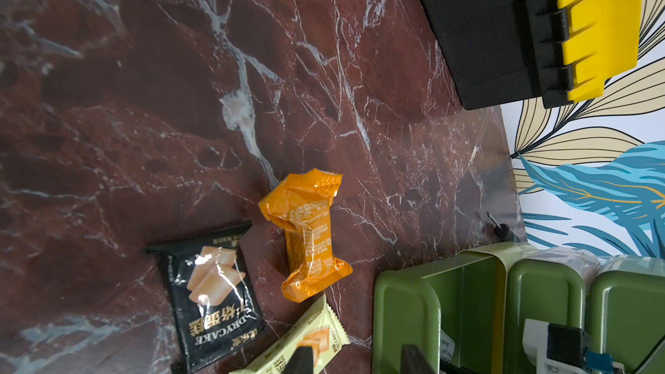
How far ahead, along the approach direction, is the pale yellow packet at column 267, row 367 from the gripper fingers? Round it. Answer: The pale yellow packet at column 267, row 367: 2 inches.
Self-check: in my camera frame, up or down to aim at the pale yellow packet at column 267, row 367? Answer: Move down in the image.
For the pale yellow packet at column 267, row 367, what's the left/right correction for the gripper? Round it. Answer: Estimate: 2 inches left.
